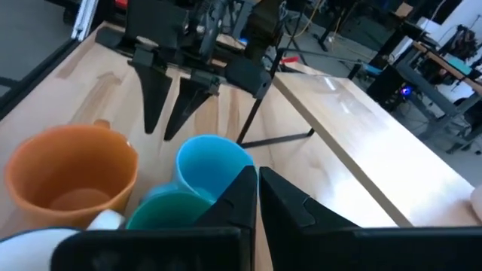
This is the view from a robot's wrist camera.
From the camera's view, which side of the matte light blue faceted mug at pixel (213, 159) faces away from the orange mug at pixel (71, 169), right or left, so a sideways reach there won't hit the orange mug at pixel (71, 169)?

Right

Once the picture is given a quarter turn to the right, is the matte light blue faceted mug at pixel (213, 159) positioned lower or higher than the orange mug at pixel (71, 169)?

Lower

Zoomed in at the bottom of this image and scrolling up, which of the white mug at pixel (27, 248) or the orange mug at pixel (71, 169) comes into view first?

The white mug

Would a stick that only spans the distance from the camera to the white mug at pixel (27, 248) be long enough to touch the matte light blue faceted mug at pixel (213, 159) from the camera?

No

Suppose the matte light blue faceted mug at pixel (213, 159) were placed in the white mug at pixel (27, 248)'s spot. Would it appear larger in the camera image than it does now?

Yes

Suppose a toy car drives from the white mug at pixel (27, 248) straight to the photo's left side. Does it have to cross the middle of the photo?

No

